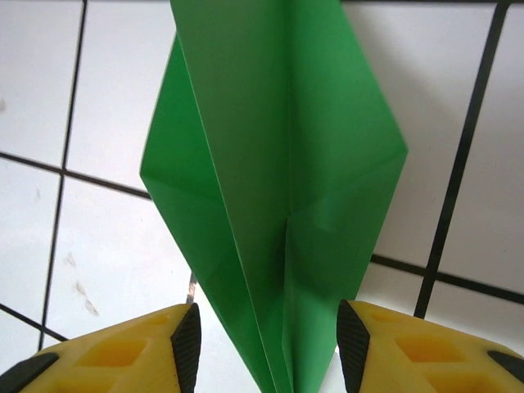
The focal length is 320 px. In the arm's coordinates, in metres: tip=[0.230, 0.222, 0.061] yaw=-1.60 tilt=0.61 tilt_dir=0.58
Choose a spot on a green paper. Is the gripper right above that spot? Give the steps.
Green paper: at (275, 151)
Where the gripper would land: (304, 287)
Offset right in the image ~ -0.008 m
Offset up in the image ~ 0.054 m
Image right, in the arm's axes = (cos(yaw), sin(yaw)) = (cos(-1.60), sin(-1.60)) = (-0.029, -1.000)
Image up, in the arm's axes = (-sin(yaw), cos(yaw)) = (1.000, -0.029)
Move = offset right * image right + offset up * image up = -0.008 * (-0.029, -1.000) + 0.054 * (1.000, -0.029) = (0.054, 0.006) m
Target = tip + move = (0.230, 0.222) + (0.054, 0.006) = (0.284, 0.228) m
Distance to move = sqrt(0.054**2 + 0.006**2) = 0.054 m
Lined up (within 0.02 m)? 0.054 >= 0.02, so no
